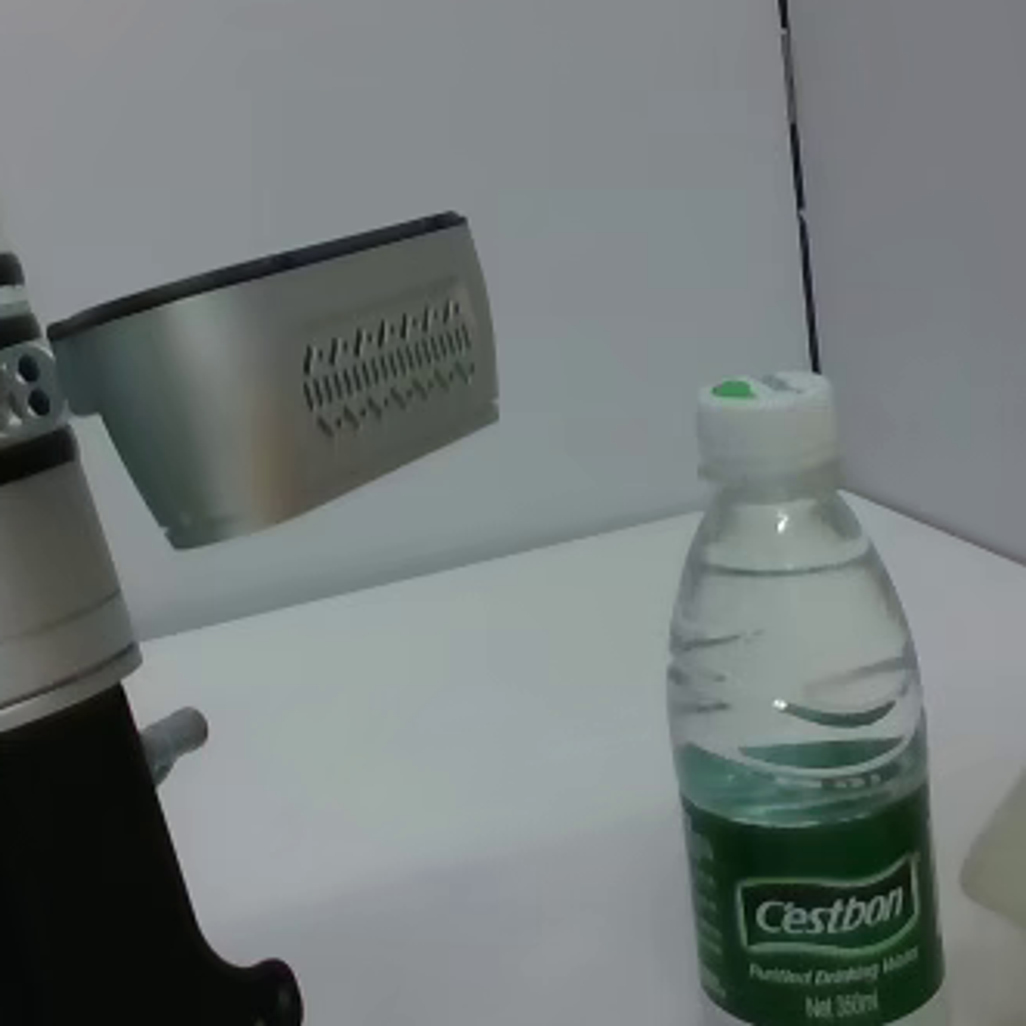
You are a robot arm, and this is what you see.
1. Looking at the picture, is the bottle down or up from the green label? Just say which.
Up
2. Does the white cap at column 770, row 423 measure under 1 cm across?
No
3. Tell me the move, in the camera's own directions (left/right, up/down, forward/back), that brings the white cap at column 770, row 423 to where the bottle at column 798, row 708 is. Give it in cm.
Right: 0.8 cm, down: 6.5 cm, forward: 1.0 cm
